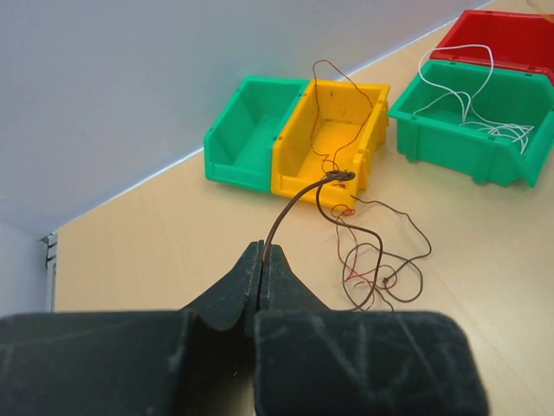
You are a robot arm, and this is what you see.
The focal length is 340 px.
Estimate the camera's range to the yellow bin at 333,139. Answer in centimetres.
53.2 cm.
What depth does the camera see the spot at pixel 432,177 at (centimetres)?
45.2 cm.
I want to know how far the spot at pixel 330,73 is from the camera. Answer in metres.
0.613 m.
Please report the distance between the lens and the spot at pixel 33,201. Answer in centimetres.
57.6 cm.
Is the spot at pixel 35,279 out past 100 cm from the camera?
No.
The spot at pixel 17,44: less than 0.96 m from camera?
Yes.
